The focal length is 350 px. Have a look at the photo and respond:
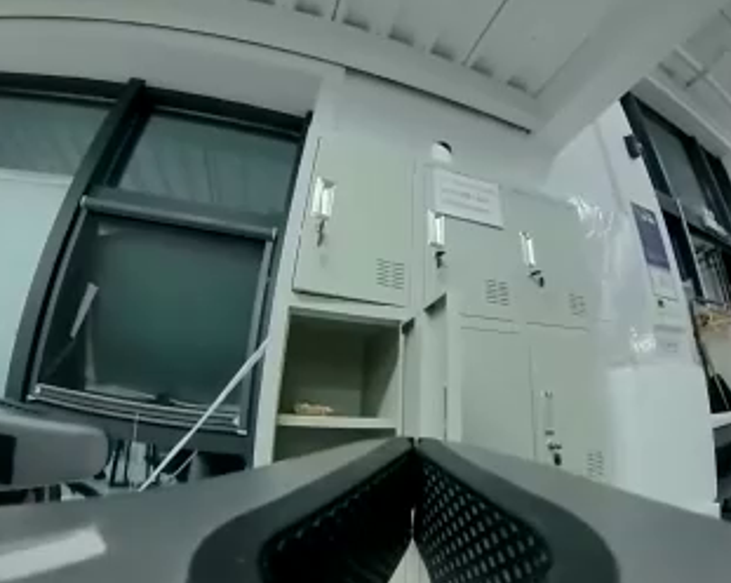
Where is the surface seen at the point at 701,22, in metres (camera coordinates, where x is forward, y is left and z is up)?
(0.854, -1.370, 1.148)

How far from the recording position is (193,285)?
1446 millimetres

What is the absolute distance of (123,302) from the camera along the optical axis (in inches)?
54.37

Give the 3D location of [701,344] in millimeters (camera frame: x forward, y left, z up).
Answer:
(1669, -2131, -368)

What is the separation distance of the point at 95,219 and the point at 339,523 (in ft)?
5.797

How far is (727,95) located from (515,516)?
6346mm

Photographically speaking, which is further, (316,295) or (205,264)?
(205,264)

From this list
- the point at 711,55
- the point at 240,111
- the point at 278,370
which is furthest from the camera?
the point at 711,55

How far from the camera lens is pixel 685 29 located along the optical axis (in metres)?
0.919

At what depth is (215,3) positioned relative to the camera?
1387 millimetres

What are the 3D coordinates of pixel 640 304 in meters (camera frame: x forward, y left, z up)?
(1.245, -1.166, -0.065)

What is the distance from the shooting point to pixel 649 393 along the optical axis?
0.832 m

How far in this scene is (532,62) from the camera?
157.1 cm

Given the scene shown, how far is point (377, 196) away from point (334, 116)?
2.871 ft

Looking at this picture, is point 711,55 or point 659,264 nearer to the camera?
point 659,264

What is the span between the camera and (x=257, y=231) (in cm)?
148.2

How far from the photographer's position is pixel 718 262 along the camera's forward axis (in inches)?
106.66

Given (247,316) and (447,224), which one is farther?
(247,316)

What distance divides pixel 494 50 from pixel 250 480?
2090 mm

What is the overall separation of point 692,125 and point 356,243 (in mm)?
5759

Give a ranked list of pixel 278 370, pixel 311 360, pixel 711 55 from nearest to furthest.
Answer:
pixel 278 370 < pixel 311 360 < pixel 711 55

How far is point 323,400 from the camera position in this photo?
1078 millimetres

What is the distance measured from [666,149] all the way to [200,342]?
5.139 m
